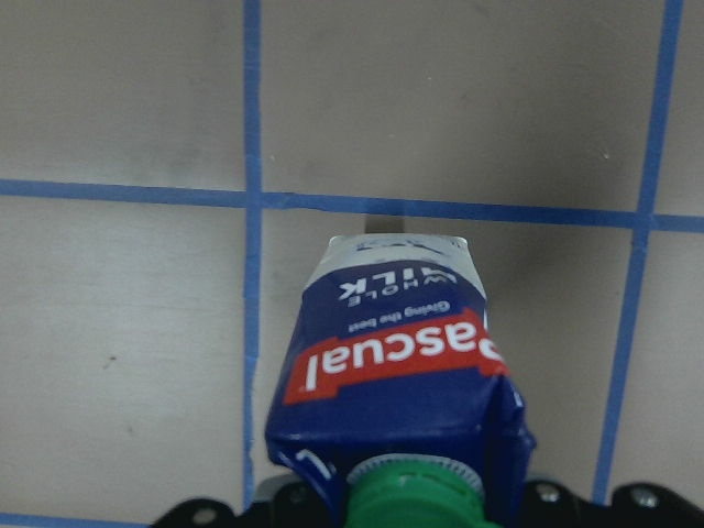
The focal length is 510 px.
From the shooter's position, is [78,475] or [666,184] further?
[78,475]

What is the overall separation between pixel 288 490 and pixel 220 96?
0.808 feet

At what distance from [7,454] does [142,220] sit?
0.200 metres

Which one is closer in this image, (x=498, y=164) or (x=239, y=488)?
(x=498, y=164)

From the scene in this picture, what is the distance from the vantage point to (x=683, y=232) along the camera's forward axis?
0.307 m

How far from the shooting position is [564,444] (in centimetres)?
33.8

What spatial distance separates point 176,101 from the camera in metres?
0.302

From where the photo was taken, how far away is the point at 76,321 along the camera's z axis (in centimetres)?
33.2

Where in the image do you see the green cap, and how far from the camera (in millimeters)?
(413,495), 103 millimeters

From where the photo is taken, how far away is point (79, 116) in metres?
0.305

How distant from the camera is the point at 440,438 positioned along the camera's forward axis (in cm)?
10.8

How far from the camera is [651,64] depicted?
0.289 m

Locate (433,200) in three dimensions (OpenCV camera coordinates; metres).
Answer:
(0.046, -0.036, 0.309)

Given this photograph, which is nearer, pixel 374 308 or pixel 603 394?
pixel 374 308

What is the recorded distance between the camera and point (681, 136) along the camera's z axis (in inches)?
11.66

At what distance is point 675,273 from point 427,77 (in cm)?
19.4

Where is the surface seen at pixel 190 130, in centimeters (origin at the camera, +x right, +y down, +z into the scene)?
(-10.1, -7.8, 30.5)

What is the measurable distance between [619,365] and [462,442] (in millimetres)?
262
